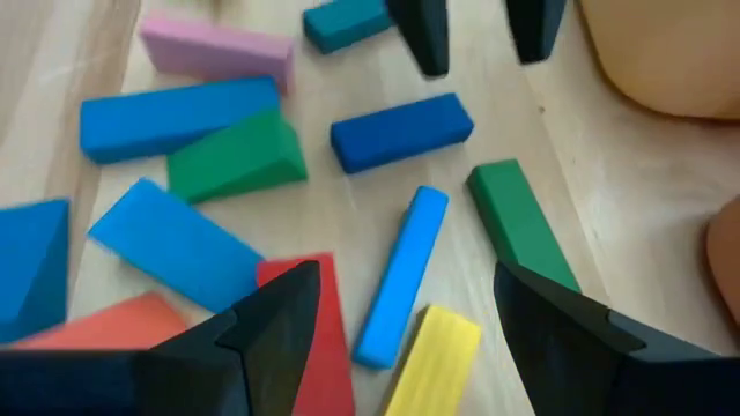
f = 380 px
- Sideways and up-down adjustment to point the claw at the yellow block at column 434, row 358?
[A] right 1 cm; down 5 cm
[B] right 1 cm; up 5 cm
- [A] right 1 cm; down 5 cm
